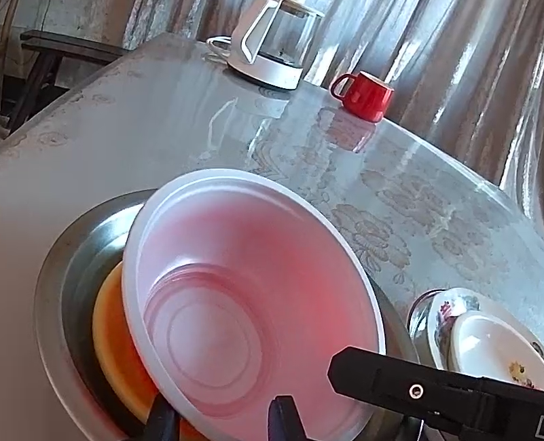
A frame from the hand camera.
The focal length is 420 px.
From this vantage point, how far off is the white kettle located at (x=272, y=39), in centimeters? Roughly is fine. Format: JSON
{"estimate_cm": 67}
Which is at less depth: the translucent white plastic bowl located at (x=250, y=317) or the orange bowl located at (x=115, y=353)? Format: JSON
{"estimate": "orange bowl"}
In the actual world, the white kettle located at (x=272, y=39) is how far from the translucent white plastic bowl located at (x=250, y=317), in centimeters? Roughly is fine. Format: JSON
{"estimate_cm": 60}
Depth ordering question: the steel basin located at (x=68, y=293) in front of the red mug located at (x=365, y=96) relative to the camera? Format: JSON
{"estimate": true}
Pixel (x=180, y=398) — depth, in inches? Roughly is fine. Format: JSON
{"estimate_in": 4}
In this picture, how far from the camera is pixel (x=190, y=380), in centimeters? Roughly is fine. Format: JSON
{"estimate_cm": 15}
